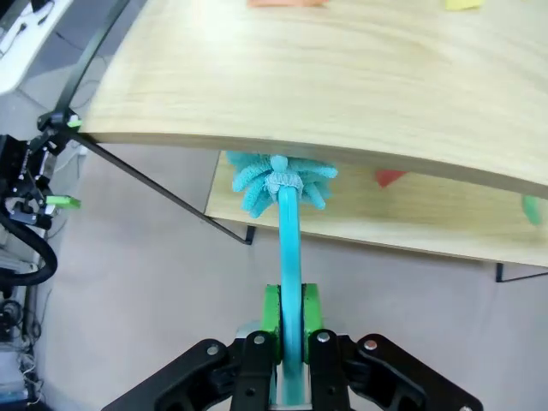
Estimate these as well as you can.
1. Which has the larger depth value, point (x=116, y=80) or point (x=333, y=225)?
Options: point (x=116, y=80) | point (x=333, y=225)
point (x=333, y=225)
2. In this picture, how far from the camera is point (x=97, y=14)?
Options: 2.80 m | 1.04 m | 1.71 m | 4.61 m
1.71 m
3. i need the depth for point (x=256, y=398)
Options: 0.13 m | 0.05 m | 0.08 m
0.08 m
4. In this picture, how far from the camera is point (x=413, y=274)?
Options: 0.41 m | 0.75 m | 1.36 m
0.41 m
5. So how far away from us is point (x=301, y=221) in this picture?
Options: 0.17 m | 0.06 m | 0.29 m | 0.10 m
0.29 m
6. Give me the range from the camera to point (x=507, y=220).
Options: 0.08 m | 0.14 m | 0.25 m | 0.45 m
0.25 m
7. What's the 3D distance point (x=507, y=220) to point (x=333, y=225)?
Options: 0.34 m | 0.19 m
0.19 m
